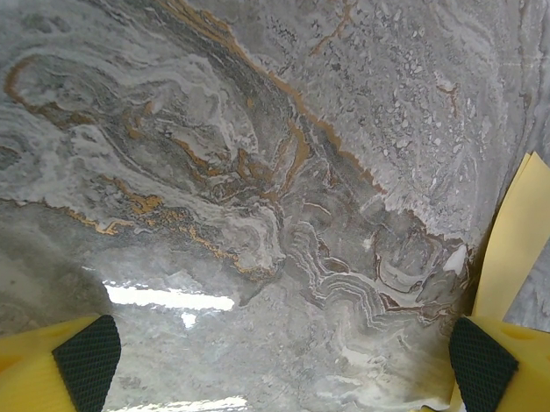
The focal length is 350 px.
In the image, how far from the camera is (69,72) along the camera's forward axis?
0.243 feet

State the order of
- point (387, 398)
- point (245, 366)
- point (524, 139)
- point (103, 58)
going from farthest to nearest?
1. point (387, 398)
2. point (524, 139)
3. point (245, 366)
4. point (103, 58)

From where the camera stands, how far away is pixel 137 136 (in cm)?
8.5

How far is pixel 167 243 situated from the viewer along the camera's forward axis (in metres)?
0.100

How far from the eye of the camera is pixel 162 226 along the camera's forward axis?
0.097m

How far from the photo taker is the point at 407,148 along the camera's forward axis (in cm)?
13.8

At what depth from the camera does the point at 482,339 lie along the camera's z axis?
0.079 metres

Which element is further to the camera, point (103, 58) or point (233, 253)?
point (233, 253)

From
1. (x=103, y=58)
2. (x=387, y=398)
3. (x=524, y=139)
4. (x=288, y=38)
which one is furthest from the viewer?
(x=387, y=398)

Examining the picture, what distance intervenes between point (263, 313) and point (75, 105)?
92mm

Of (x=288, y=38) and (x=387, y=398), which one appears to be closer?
(x=288, y=38)

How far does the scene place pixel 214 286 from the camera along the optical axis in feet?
0.373

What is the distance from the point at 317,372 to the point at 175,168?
12.2cm

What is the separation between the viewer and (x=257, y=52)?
3.68 inches

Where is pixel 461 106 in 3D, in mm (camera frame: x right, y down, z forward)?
(81, -43, 147)

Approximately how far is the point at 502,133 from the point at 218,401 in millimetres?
182

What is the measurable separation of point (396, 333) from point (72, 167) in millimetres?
175

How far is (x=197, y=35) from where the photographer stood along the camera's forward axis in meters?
0.084

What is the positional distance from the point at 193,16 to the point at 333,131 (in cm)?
5.6

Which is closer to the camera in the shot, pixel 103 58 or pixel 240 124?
pixel 103 58

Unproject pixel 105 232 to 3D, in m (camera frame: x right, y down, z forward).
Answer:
(-0.044, 0.007, 0.090)

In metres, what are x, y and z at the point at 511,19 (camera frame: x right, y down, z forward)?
(0.100, -0.079, 0.143)

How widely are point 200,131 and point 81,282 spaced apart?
2.01 inches
